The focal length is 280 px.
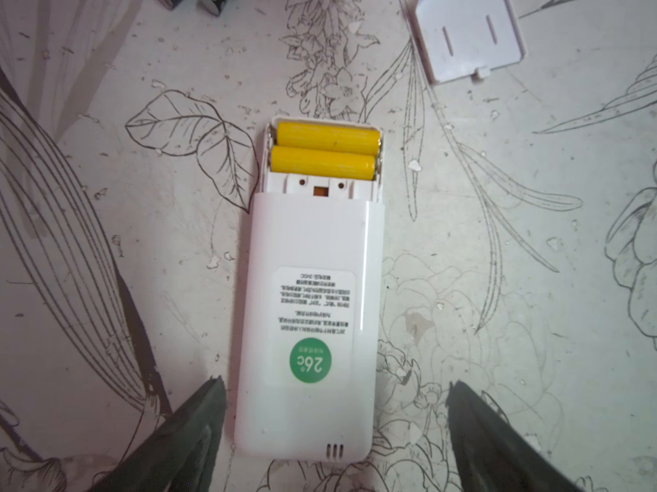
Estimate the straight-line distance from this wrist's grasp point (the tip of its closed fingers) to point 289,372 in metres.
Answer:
0.020

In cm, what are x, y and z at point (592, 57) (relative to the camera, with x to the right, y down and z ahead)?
(13.3, -8.9, 13.4)

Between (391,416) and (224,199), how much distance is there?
0.385ft

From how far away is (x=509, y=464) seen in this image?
0.062 m

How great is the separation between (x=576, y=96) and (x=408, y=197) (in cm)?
9.9

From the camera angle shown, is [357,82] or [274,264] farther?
[357,82]

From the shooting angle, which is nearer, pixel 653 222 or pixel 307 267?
pixel 307 267

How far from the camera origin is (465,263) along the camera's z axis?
0.127 meters

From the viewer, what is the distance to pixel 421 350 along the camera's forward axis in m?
0.125

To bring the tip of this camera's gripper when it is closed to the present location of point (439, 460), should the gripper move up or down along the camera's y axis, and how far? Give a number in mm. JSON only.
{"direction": "down", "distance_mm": 40}

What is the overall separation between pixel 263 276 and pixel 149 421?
78 mm

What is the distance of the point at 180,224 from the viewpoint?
125mm

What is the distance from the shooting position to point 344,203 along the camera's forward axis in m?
0.109

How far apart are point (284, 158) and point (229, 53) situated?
6.0cm

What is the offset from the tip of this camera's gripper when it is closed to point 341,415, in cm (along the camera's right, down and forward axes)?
(0.4, 1.1, 1.1)

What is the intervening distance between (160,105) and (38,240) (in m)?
0.076

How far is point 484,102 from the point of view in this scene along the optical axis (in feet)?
0.431

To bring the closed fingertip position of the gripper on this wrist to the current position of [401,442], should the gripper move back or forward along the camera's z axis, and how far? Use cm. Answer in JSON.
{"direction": "forward", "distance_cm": 2.8}

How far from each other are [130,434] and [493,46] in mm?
233

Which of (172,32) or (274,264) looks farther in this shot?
(172,32)

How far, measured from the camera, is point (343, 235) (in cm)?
10.9

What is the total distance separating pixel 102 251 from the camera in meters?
0.123

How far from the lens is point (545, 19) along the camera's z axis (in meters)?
0.134

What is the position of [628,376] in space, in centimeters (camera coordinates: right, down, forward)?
(14.0, 5.7, 12.7)

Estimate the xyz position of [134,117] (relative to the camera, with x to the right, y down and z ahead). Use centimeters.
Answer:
(-8.8, -5.5, 12.6)
